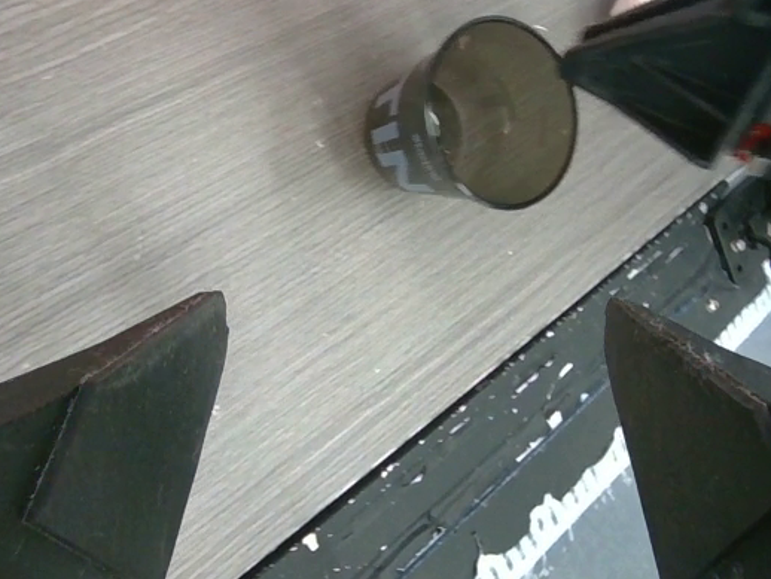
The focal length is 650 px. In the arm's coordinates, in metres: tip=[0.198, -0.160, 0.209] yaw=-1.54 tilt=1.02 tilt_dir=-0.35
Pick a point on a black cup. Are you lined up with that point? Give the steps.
Black cup: pixel (474, 119)
Going straight down, the gripper lands at: (213, 279)
Offset right in the image ≈ 0.132 m
Offset up in the image ≈ 0.086 m
Image right, in the arm's axes = (cos(yaw), sin(yaw)) = (cos(-1.54), sin(-1.54)) = (0.031, -1.000)
Image up, in the arm's axes = (-sin(yaw), cos(yaw)) = (1.000, 0.031)
Move = offset right × image right + offset up × image up = 0.132 × (0.031, -1.000) + 0.086 × (1.000, 0.031) = (0.090, -0.129) m
Target = tip + move = (0.198, -0.160) + (0.090, -0.129) = (0.288, -0.289) m
Length of the move = √(0.090² + (-0.129)²) = 0.157 m
Lined up (within 0.02 m)? 0.157 ≥ 0.02, so no
